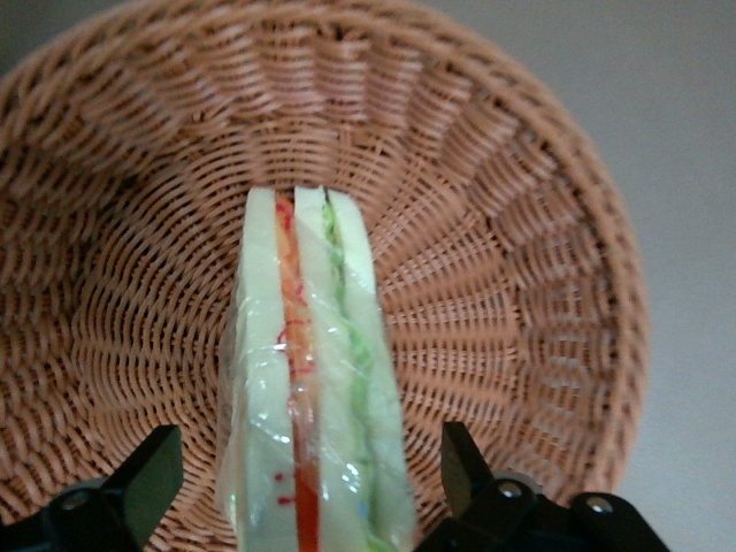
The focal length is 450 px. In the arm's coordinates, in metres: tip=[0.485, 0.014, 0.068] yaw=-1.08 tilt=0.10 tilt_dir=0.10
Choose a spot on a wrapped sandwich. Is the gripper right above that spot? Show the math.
Wrapped sandwich: at (308, 381)
Where the gripper would land: (338, 424)
Offset right in the image ≈ -0.008 m
Offset up in the image ≈ 0.023 m
Image right, in the arm's axes = (cos(yaw), sin(yaw)) = (cos(-1.08), sin(-1.08)) = (0.471, -0.882)
Image up, in the arm's axes = (-sin(yaw), cos(yaw)) = (0.882, 0.471)
Move = offset right * image right + offset up * image up = -0.008 * (0.471, -0.882) + 0.023 * (0.882, 0.471) = (0.017, 0.018) m
Target = tip + move = (0.485, 0.014) + (0.017, 0.018) = (0.502, 0.032) m
Distance to move = sqrt(0.017^2 + 0.018^2) = 0.025 m
Lined up (within 0.02 m)? 0.025 >= 0.02, so no
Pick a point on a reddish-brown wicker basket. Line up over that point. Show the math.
Reddish-brown wicker basket: at (506, 230)
Where the gripper would land: (338, 424)
Offset right in the image ≈ 0.079 m
Offset up in the image ≈ 0.072 m
Image right, in the arm's axes = (cos(yaw), sin(yaw)) = (cos(-1.08), sin(-1.08)) = (0.471, -0.882)
Image up, in the arm's axes = (-sin(yaw), cos(yaw)) = (0.882, 0.471)
Move = offset right * image right + offset up * image up = 0.079 * (0.471, -0.882) + 0.072 * (0.882, 0.471) = (0.101, -0.036) m
Target = tip + move = (0.485, 0.014) + (0.101, -0.036) = (0.586, -0.022) m
Distance to move = sqrt(0.101^2 + (-0.036)^2) = 0.107 m
Lined up before moving (within 0.02 m)? 0.107 >= 0.02, so no
